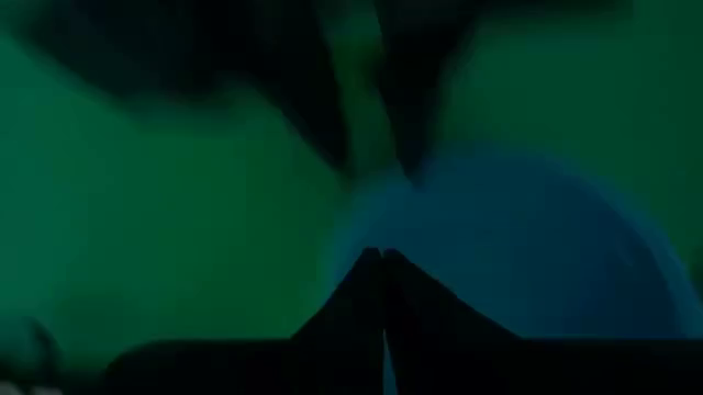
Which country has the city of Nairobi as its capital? Nairobi is the capital of Kenya.
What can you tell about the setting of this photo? It's a very dim, blurry scene with a mostly green background, and it's too dark to tell what place it is.
Does the gap between the lens and point (489, 96) exceed 20 inches? Reply YES or NO. NO
Say the depth of point (275, 190). Round it. Tell me briefly. Roughly 9 inches from the viewpoint.
What's the camera's distance to the spot at (527, 263)? Round it. Tell me briefly. Somewhere near 9 inches.
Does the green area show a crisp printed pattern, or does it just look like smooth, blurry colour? It just looks like smooth, blurry colour, with no crisp printed pattern to be seen.
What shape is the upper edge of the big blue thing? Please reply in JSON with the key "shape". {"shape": "rounded"}
